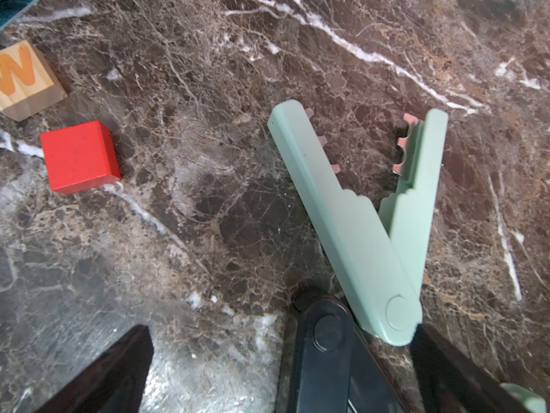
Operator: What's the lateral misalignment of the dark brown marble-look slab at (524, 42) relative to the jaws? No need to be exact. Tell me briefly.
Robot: 21 centimetres to the right, more or less.
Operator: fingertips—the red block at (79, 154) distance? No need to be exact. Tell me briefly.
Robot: roughly 13 centimetres
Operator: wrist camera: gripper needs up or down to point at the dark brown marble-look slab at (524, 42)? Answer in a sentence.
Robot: The gripper should go up.
